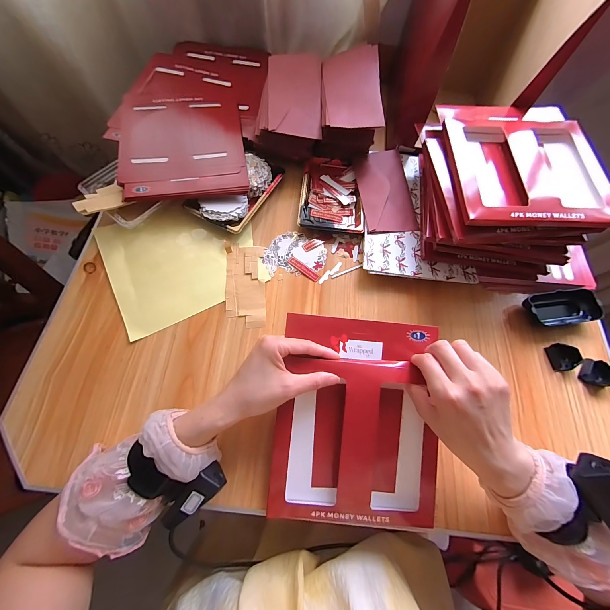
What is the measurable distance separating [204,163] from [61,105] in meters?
0.688

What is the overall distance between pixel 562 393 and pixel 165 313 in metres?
0.594

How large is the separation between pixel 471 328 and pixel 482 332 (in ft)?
0.058

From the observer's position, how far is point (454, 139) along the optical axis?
0.376 meters

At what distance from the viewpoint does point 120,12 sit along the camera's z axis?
564 mm

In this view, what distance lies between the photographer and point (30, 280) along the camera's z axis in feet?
1.888

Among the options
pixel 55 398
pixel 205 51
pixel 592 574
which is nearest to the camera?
pixel 592 574

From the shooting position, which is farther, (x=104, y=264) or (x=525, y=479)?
(x=104, y=264)

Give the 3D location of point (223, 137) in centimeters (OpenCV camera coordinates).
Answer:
(-14.6, -30.0, 47.5)

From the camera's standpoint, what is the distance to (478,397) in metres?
0.249

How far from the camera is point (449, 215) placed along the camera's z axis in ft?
1.181

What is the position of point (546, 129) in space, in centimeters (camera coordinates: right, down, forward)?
(37.5, -27.3, 41.0)

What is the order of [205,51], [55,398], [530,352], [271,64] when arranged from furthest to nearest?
[205,51], [271,64], [530,352], [55,398]

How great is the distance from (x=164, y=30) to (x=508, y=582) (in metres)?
1.351

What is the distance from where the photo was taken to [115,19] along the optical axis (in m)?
0.580

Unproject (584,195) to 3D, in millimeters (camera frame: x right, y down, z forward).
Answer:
(386, -151, 364)

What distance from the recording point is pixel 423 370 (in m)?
0.282

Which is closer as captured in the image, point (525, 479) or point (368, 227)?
point (525, 479)

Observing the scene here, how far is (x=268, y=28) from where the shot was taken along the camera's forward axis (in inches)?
21.57

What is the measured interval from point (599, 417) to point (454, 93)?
659 millimetres

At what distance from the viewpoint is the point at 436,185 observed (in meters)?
0.381

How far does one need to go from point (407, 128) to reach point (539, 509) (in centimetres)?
56.3

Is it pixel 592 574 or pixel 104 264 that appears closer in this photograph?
pixel 592 574
